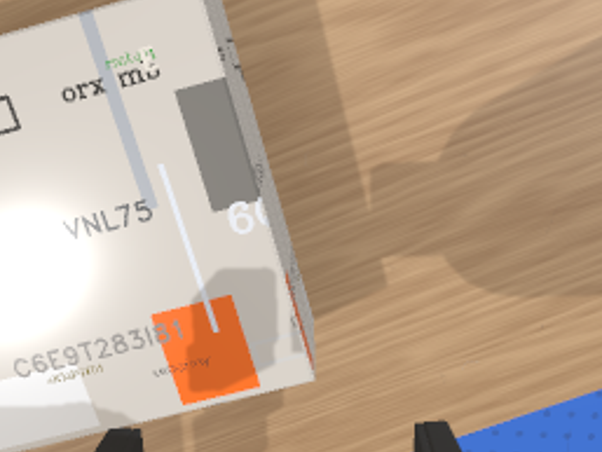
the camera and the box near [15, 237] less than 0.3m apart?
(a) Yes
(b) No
a
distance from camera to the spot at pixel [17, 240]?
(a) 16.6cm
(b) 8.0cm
a
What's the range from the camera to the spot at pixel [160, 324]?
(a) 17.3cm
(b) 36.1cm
a
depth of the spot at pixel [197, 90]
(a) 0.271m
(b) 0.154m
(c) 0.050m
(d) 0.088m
b
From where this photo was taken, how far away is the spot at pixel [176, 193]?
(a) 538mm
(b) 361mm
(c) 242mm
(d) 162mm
d
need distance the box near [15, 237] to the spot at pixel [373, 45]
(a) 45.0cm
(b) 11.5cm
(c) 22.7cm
b
